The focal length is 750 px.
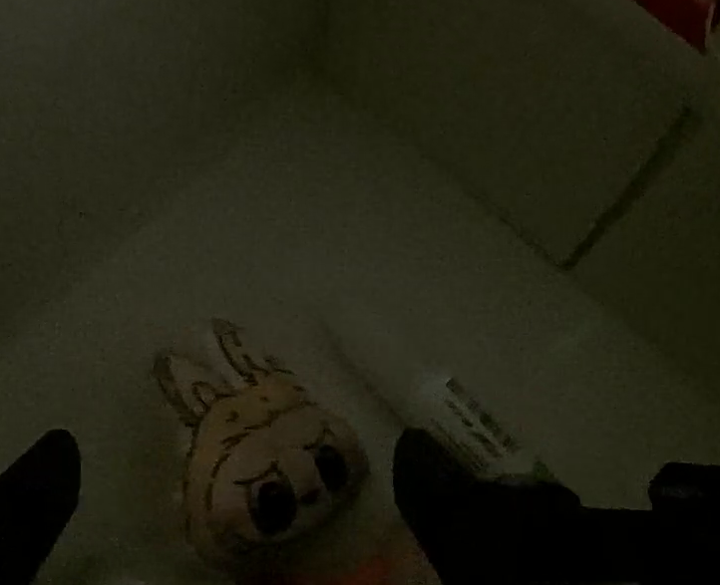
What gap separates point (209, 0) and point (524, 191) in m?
0.103

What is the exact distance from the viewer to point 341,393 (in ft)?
0.648

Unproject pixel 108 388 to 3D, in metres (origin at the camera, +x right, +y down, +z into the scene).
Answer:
(-0.065, 0.025, 0.186)

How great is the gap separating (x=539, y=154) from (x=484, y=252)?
3.9 centimetres

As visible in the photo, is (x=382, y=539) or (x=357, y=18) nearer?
(x=382, y=539)

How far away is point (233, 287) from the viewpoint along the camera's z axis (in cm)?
20.4

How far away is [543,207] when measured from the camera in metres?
0.209

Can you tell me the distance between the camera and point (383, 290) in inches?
8.36

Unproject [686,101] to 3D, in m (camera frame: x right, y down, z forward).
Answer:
(0.073, -0.040, 0.150)

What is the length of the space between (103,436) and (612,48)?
15.4 centimetres

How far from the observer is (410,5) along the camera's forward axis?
185 millimetres

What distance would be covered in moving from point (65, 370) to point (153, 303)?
0.030 m

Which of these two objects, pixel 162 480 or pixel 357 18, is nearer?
pixel 162 480

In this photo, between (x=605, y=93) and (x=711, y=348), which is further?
(x=711, y=348)

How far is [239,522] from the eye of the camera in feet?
0.460

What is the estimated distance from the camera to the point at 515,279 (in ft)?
0.726

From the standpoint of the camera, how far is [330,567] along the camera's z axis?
0.563 ft

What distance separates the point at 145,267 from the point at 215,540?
0.088 meters

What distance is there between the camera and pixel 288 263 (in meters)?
0.210

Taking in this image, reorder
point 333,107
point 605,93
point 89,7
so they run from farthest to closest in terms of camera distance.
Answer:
point 333,107
point 605,93
point 89,7

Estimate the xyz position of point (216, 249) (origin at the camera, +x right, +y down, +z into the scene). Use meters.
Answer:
(-0.040, -0.012, 0.208)

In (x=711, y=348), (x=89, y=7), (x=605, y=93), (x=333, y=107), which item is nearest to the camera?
(x=89, y=7)

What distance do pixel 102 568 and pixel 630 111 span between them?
0.545 ft
